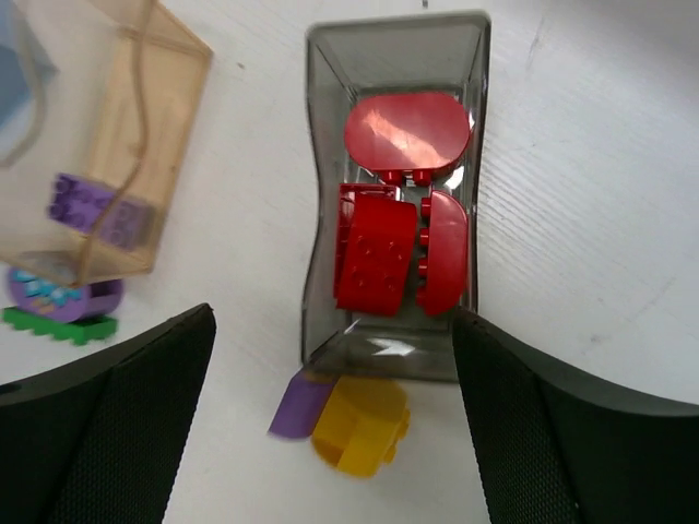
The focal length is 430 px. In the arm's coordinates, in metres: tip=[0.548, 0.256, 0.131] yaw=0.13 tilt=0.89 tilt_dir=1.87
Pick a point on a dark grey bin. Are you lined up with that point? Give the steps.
Dark grey bin: at (327, 218)
Where the gripper would land if lowered straight down: (365, 299)
Offset right in the image: about -0.021 m
Offset up in the image: about 0.042 m
Image right, in the arm's axes = (cos(yaw), sin(yaw)) = (cos(0.13), sin(0.13)) = (0.992, 0.130)
Image up, in the arm's axes = (-sin(yaw), cos(yaw)) = (-0.130, 0.992)
Move = offset right * image right + offset up * image up = -0.021 * (0.992, 0.130) + 0.042 * (-0.130, 0.992) = (-0.026, 0.039) m
Goal = tip + move = (0.548, 0.256) + (-0.026, 0.039) = (0.522, 0.295) m
Distance to move = sqrt((-0.026)^2 + 0.039^2) = 0.047 m
Lined up (within 0.02 m)? 0.047 >= 0.02, so no
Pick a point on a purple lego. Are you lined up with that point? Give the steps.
Purple lego: at (98, 207)
Where the gripper would land if lowered straight down: (365, 299)
Offset right in the image: about -0.171 m
Offset up in the image: about 0.052 m
Image right, in the arm's axes = (cos(yaw), sin(yaw)) = (cos(0.13), sin(0.13)) = (0.992, 0.130)
Image up, in the arm's axes = (-sin(yaw), cos(yaw)) = (-0.130, 0.992)
Move = offset right * image right + offset up * image up = -0.171 * (0.992, 0.130) + 0.052 * (-0.130, 0.992) = (-0.176, 0.029) m
Goal = tip + move = (0.548, 0.256) + (-0.176, 0.029) = (0.372, 0.285) m
Distance to move = sqrt((-0.176)^2 + 0.029^2) = 0.178 m
Lined up (within 0.02 m)? 0.178 >= 0.02, so no
